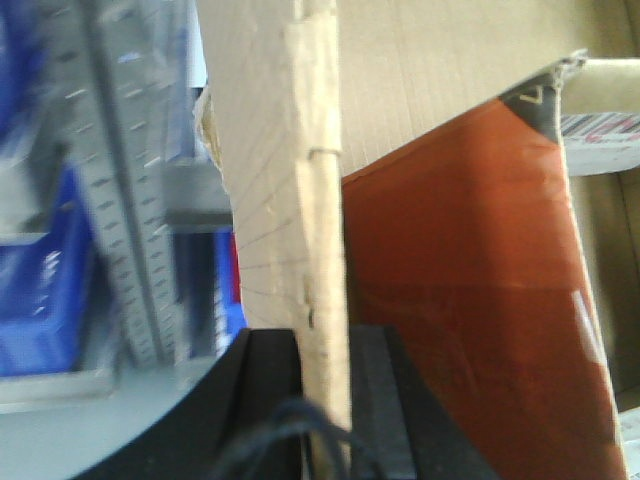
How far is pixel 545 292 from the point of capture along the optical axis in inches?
5.35

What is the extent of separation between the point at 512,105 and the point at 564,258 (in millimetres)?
44

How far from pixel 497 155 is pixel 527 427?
8.3 cm

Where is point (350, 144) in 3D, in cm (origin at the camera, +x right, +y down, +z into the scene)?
(2.3, -4.1, 27.0)

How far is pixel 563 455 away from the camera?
139 mm

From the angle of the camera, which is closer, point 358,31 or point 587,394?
point 587,394

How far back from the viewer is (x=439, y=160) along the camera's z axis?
166 mm

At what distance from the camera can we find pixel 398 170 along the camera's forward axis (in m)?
0.193

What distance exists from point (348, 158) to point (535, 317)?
0.485 feet

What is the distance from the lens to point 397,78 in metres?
0.285

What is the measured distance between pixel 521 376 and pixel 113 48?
1.405 feet

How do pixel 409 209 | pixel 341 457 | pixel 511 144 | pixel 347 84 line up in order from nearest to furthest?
1. pixel 341 457
2. pixel 511 144
3. pixel 409 209
4. pixel 347 84

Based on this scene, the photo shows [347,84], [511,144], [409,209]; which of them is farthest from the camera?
[347,84]

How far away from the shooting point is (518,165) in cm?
13.8

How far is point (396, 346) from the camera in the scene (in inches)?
3.72

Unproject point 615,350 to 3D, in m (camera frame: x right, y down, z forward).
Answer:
(0.182, 0.078, 0.293)

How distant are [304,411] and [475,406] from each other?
118 mm

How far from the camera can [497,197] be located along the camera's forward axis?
0.144 m

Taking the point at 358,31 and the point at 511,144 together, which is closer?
the point at 511,144

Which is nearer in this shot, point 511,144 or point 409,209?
point 511,144

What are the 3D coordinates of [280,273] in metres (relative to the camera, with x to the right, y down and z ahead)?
(-0.006, 0.013, 0.112)

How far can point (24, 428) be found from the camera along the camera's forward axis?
99.1 cm

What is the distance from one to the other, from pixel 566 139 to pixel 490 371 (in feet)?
0.336
